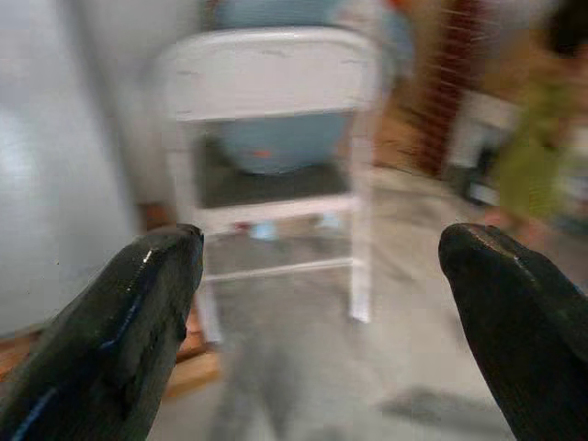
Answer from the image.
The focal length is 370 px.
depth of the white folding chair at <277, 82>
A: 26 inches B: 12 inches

A: 26 inches

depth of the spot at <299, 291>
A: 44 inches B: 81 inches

A: 44 inches

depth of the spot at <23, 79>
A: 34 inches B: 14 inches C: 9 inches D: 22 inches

D: 22 inches

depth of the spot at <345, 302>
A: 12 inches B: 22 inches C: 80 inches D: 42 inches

D: 42 inches

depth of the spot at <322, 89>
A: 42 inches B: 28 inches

B: 28 inches

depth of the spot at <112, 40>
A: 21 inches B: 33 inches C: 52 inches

B: 33 inches

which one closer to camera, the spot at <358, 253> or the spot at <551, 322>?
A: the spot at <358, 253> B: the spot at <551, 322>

B: the spot at <551, 322>

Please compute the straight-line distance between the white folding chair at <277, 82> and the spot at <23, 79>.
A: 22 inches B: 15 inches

B: 15 inches

